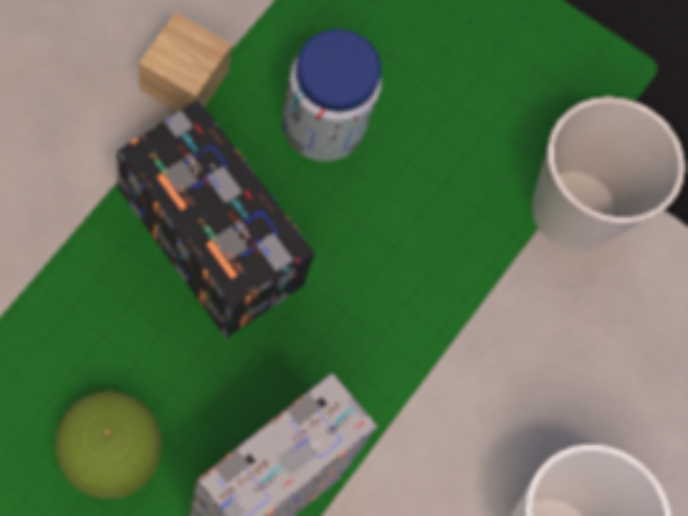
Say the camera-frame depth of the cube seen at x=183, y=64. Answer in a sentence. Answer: Relative to the camera, the cube seen at x=183, y=64 sits at a depth of 41.7 inches.
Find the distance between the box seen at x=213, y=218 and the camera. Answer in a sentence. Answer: In this image, the depth of the box seen at x=213, y=218 is roughly 39.2 inches.
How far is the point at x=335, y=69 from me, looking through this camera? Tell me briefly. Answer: The point at x=335, y=69 is at a depth of 39.8 inches.
